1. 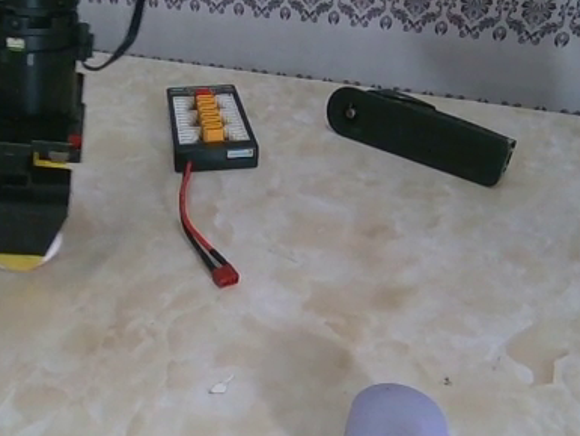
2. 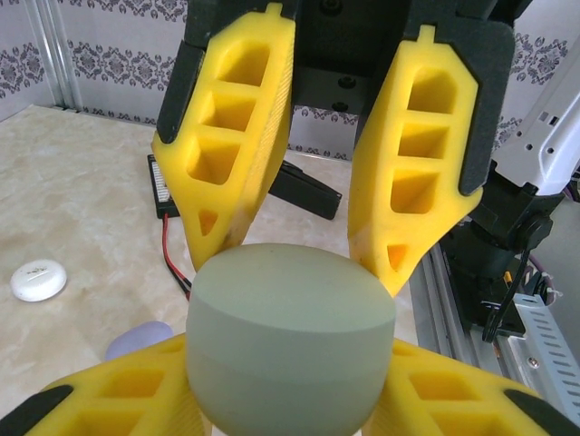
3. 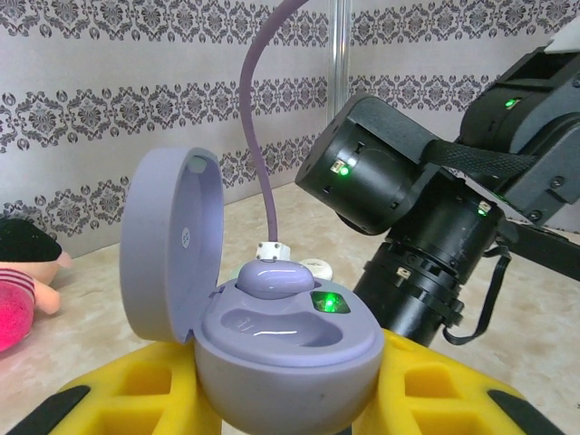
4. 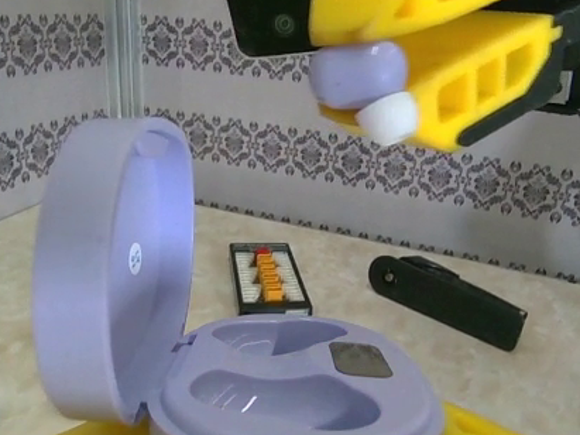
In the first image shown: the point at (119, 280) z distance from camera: 351 mm
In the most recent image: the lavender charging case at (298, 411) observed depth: 75 mm
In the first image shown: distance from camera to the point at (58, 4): 269 mm
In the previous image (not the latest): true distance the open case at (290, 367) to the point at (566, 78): 199 mm
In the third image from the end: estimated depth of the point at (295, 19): 85 mm
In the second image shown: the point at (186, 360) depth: 66 mm
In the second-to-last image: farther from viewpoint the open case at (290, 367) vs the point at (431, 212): the point at (431, 212)
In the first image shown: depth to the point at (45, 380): 279 mm
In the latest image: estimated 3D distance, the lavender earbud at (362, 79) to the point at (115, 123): 64 mm
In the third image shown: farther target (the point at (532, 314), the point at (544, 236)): the point at (544, 236)
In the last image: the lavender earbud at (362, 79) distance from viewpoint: 118 mm
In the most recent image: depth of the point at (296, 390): 77 mm
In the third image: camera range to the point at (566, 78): 171 mm
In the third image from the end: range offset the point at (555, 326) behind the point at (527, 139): 71 mm
